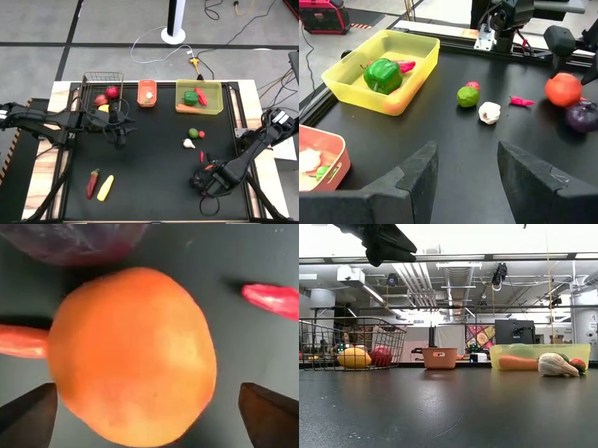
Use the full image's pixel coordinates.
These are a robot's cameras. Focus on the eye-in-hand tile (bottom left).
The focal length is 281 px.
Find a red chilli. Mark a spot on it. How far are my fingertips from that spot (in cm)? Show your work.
Where the fingertips would meet: at (156, 398), depth ~ 10.9 cm
Red chilli: at (282, 299), depth ~ 15.2 cm
Forward = object depth - fingertip depth = 15.2 - 10.9 = 4.3 cm
Right of the fingertips ~ 7.3 cm
Down from the fingertips ~ -4.6 cm
Distance = sqrt(forward**2 + right**2 + down**2) = sqrt(4.3**2 + 7.3**2 + (-4.6)**2) = 9.6 cm
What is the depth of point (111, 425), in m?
0.100
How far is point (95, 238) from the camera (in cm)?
8.7
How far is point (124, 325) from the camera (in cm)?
9.5
